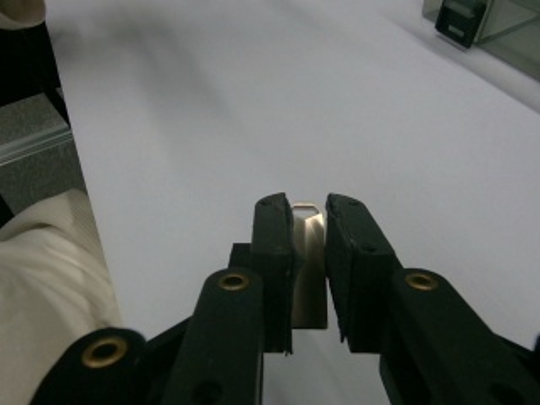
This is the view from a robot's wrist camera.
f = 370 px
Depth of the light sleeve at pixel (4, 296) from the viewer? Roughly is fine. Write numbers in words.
one hundred seventy-eight millimetres
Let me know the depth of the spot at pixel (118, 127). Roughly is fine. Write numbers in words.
two hundred five millimetres
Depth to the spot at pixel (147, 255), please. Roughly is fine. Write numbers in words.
one hundred fifty-three millimetres
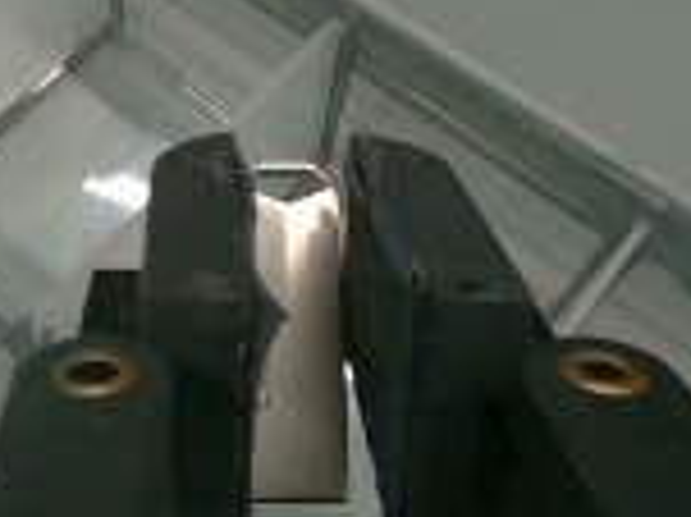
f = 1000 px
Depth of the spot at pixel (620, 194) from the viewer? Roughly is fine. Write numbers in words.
one hundred thirty-five millimetres
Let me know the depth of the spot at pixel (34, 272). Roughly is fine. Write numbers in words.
one hundred sixty-one millimetres
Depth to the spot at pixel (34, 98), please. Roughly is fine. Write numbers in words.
one hundred seventy-three millimetres
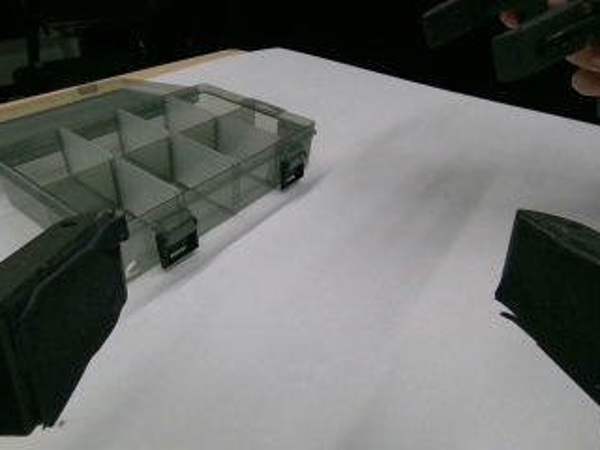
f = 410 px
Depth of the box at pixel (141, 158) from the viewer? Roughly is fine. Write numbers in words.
two hundred seventy-eight millimetres
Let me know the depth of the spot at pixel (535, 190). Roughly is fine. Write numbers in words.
three hundred sixty-six millimetres
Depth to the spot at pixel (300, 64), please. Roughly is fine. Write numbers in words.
six hundred fourteen millimetres
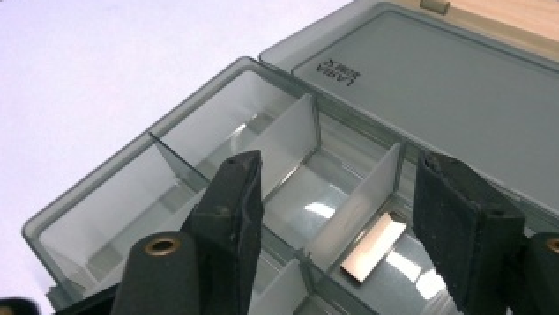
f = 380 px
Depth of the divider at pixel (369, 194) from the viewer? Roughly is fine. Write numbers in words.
one hundred fifty-eight millimetres
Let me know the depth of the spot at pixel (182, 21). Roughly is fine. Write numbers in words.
three hundred three millimetres
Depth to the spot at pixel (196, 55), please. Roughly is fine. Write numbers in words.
two hundred seventy-seven millimetres
